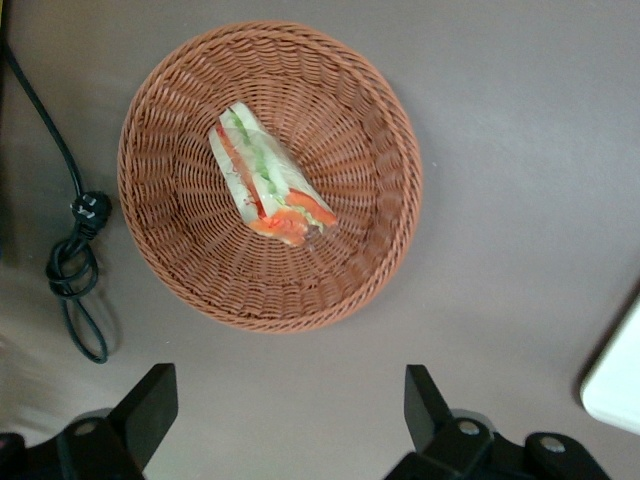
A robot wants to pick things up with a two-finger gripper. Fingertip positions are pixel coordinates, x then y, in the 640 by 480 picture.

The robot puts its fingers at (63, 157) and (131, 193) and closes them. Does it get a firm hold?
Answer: No

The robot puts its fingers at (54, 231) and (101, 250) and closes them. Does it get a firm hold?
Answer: Yes

